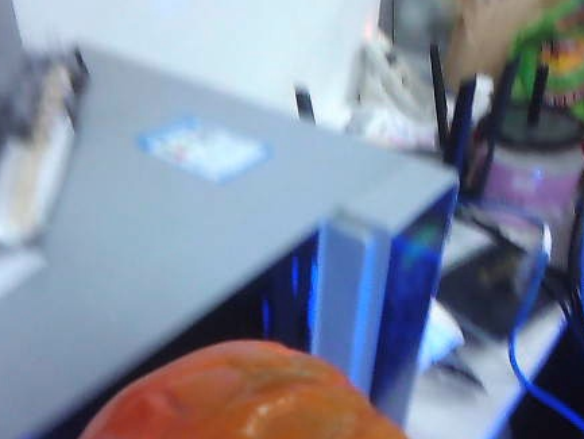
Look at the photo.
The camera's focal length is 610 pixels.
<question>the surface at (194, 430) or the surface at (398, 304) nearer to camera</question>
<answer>The surface at (194, 430)</answer>
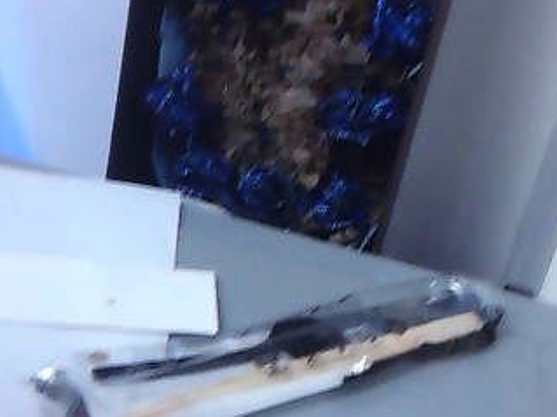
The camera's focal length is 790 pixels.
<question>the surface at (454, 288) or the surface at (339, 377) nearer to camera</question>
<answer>The surface at (339, 377)</answer>
